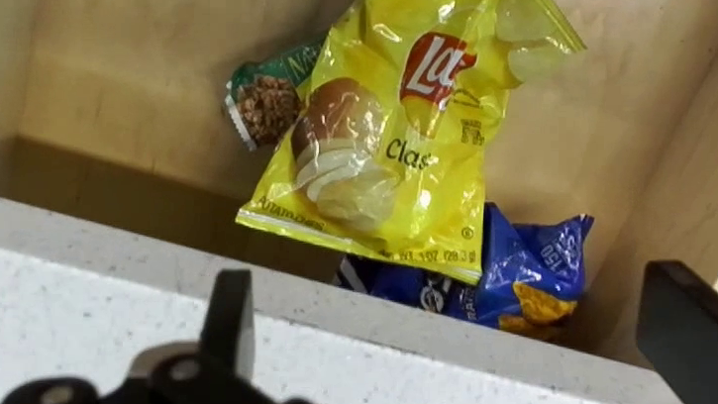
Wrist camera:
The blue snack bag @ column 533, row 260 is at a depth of 39.2 centimeters.
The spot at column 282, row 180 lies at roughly 34.7 centimeters from the camera.
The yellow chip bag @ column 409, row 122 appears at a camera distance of 34.4 centimeters.
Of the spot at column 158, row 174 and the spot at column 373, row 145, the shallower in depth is the spot at column 373, row 145.
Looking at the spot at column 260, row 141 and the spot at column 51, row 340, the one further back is the spot at column 260, row 141.
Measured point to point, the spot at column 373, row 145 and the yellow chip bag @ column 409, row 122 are 2.0 centimeters apart.
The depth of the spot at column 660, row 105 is 40.6 centimeters.
